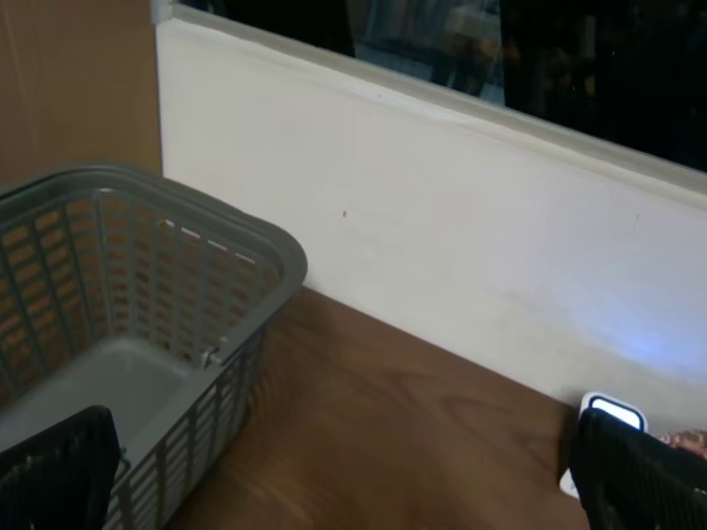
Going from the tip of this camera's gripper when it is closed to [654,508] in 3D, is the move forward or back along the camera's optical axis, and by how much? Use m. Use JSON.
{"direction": "back", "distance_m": 0.025}

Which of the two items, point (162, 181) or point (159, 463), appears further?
point (162, 181)

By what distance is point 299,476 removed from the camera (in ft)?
1.884

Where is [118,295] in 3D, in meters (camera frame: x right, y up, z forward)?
(-0.305, -0.039, 0.611)

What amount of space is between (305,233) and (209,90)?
0.262 metres

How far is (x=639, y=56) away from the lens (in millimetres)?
539

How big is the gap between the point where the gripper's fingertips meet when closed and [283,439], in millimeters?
553

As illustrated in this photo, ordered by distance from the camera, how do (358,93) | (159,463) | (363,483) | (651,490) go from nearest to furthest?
(651,490) < (159,463) < (363,483) < (358,93)

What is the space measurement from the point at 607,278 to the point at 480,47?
33.5cm

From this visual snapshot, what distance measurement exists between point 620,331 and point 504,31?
420 millimetres

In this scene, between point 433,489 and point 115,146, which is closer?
point 433,489

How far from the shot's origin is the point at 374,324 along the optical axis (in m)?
0.806

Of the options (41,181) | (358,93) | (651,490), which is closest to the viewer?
(651,490)

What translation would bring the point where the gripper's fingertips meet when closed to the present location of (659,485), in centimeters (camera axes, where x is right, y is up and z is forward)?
(4.7, 0.2, -2.6)

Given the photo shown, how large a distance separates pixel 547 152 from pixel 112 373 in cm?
61.6

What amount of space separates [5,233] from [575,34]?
0.643 m

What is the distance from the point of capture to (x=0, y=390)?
514 mm

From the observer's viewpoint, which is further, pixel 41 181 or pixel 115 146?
pixel 115 146

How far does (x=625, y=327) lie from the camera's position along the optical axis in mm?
649

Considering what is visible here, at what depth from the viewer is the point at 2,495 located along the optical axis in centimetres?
6.5

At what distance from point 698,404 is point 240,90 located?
2.558 feet

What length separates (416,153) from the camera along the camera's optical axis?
0.638 meters

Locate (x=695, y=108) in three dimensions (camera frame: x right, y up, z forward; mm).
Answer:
(387, 177, 546)

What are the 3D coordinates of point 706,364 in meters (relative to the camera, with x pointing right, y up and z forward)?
(0.460, -0.130, 0.630)

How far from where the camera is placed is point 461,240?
678mm

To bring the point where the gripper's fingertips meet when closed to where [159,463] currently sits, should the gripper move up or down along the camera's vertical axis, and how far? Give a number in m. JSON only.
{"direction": "down", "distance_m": 0.114}

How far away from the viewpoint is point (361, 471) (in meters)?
0.596
